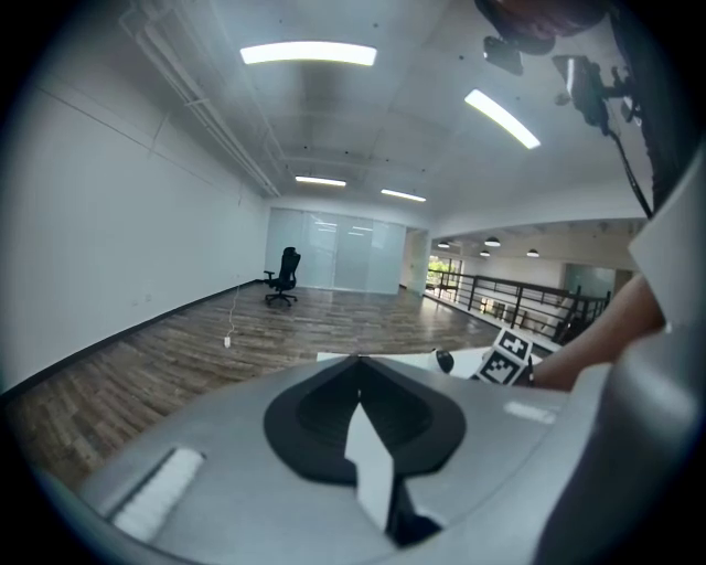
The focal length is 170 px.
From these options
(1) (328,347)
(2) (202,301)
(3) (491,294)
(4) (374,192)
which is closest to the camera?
(1) (328,347)

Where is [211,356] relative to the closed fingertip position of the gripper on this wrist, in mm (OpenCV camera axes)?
(-1348, 695, 1091)

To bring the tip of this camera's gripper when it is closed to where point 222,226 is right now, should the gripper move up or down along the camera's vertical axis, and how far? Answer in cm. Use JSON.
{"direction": "up", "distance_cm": 101.1}

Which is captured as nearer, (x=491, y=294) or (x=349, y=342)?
(x=349, y=342)

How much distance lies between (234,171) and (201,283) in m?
2.217

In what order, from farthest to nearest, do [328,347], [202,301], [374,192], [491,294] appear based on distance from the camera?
[374,192]
[491,294]
[202,301]
[328,347]

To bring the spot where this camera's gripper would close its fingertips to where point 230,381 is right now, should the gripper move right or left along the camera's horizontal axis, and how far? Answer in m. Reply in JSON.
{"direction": "left", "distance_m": 0.992}

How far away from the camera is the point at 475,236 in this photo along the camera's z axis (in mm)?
4290

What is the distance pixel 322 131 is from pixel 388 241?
324.2cm

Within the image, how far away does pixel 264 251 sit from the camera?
4257 millimetres

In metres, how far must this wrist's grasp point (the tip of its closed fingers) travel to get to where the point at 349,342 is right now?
1.993

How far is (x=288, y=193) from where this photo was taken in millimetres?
4180

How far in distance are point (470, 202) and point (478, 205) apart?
10.79 inches

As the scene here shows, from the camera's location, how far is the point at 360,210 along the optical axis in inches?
178.83

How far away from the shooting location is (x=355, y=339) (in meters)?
2.054

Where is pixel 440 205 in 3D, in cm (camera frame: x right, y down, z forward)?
(263.2, -218.1, 449.9)

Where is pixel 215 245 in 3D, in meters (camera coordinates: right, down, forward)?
(-2.493, -0.582, 2.487)

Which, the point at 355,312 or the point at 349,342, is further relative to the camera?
the point at 355,312

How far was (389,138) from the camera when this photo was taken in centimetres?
268.9

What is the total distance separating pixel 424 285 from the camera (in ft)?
16.101

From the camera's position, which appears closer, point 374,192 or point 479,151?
point 479,151

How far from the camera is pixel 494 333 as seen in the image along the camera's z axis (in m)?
2.350

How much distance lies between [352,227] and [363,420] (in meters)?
4.630

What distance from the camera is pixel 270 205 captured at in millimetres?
4137

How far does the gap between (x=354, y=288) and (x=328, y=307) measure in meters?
1.737

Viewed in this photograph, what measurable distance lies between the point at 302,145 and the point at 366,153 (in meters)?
1.451

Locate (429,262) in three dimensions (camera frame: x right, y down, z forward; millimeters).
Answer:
(2308, -476, 4807)
